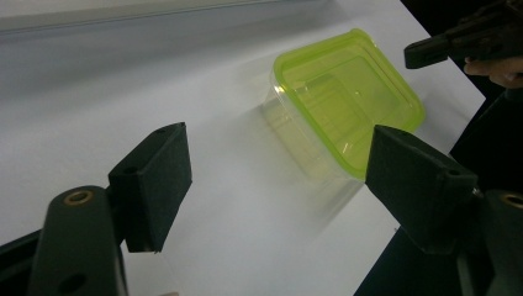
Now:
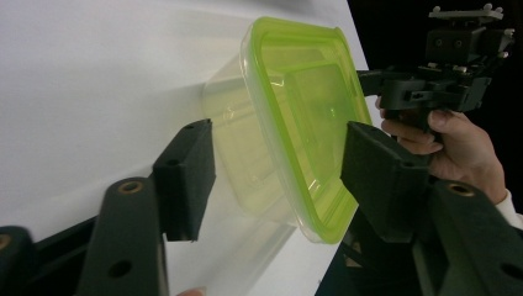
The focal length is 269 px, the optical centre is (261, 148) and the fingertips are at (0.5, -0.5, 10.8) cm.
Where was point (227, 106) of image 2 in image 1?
[282, 113]
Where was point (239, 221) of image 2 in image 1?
[308, 183]
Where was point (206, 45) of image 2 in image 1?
[259, 80]
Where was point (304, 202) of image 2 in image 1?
[338, 163]
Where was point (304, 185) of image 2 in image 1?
[336, 153]
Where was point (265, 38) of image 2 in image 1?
[286, 66]
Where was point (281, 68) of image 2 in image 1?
[309, 77]
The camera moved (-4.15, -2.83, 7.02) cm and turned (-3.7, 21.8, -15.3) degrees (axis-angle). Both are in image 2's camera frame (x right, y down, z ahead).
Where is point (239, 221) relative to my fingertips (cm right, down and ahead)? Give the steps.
Same point in image 1: (308, 183)
Lens distortion: small
Corrected for the turn = (308, 183) rotated by (3.7, -21.8, 15.3) degrees = (197, 163)
Shift in y = 163 − 221 = -58 px
Pixels from centre = 163 − 148 = 15 px
Depth = (focal length × move down − pixels from centre × move ahead) ÷ shift = (269 × (-2.83) − 15 × 7.02) ÷ (-58) = (-761.27 − 105.3) ÷ (-58) = -866.57 ÷ (-58) = 14.9 cm
Right of the camera = (x − centre x) × depth ÷ focal length = (239 − 261) × 14.9 ÷ 269 = -1.2 cm
Down from the camera = (y − centre y) × depth ÷ focal length = (221 − 148) × 14.9 ÷ 269 = 4.0 cm
Offset = (right, down, depth) − fingertips = (-1.2, 4.0, 14.9) − (0.5, -0.5, 10.8) = (-1.7, 4.5, 4.1) cm
Between the fingers? no
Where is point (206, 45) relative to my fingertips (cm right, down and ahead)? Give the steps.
Same point in image 1: (259, 80)
Lens distortion: small
Corrected for the turn = (259, 80) rotated by (3.7, -21.8, 15.3) degrees = (174, 44)
Shift in x = 174 − 206 = -32 px
Pixels from centre = 174 − 261 = -87 px
Depth = (focal length × move right − pixels from centre × move ahead) ÷ shift = (269 × (-4.15) − (-87) × 7.02) ÷ (-32) = (-1116.35 − (-610.74)) ÷ (-32) = -505.61 ÷ (-32) = 15.8 cm
Right of the camera = (x − centre x) × depth ÷ focal length = (206 − 261) × 15.8 ÷ 269 = -3.2 cm
Down from the camera = (y − centre y) × depth ÷ focal length = (45 − 148) × 15.8 ÷ 269 = -6.0 cm
Offset = (right, down, depth) − fingertips = (-3.2, -6.0, 15.8) − (0.5, -0.5, 10.8) = (-3.7, -5.5, 5.0) cm
Between the fingers? no
